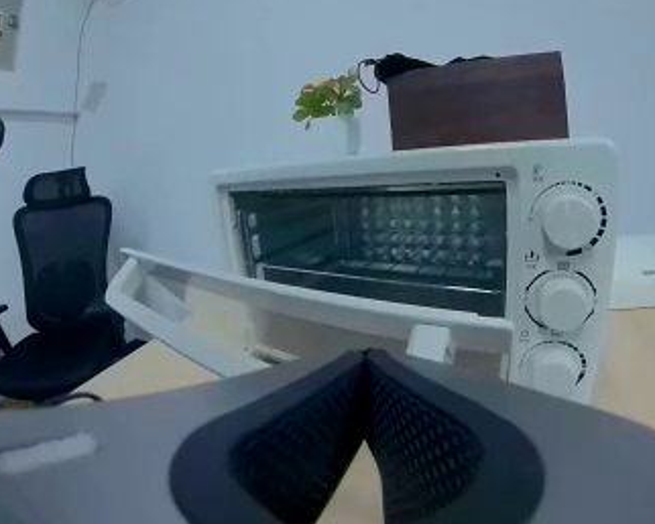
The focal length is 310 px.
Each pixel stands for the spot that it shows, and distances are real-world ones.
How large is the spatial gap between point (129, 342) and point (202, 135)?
4.965 ft

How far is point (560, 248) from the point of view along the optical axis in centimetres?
17.9

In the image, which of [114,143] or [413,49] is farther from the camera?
[114,143]

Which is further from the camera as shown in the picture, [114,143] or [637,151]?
[114,143]

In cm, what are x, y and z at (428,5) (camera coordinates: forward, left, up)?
(80.2, -33.3, 89.1)

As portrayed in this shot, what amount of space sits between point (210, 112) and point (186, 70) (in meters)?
0.276

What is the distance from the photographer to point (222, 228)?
393mm

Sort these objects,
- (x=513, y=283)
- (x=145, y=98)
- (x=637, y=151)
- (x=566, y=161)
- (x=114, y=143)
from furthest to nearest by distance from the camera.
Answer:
(x=114, y=143), (x=145, y=98), (x=637, y=151), (x=513, y=283), (x=566, y=161)

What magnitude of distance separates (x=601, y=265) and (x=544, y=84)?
19.7 centimetres

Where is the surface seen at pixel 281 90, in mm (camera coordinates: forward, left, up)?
(1093, 196, 666)

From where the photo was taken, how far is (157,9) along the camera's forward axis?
3.934ft

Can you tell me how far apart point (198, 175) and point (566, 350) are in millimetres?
1476

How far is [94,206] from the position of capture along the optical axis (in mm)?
1281

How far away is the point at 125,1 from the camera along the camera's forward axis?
1262 mm

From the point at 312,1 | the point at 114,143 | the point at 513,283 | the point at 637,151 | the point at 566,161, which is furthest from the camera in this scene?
the point at 114,143

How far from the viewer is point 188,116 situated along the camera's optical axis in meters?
1.292

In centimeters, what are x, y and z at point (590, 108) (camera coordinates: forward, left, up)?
(71.7, -87.6, 48.6)

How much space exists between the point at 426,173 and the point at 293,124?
1.027 metres

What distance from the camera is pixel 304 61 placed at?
3.366 ft

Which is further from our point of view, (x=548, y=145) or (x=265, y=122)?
(x=265, y=122)

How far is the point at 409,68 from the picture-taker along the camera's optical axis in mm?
302

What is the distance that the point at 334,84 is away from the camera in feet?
1.440

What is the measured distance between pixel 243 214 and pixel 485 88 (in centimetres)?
32.9
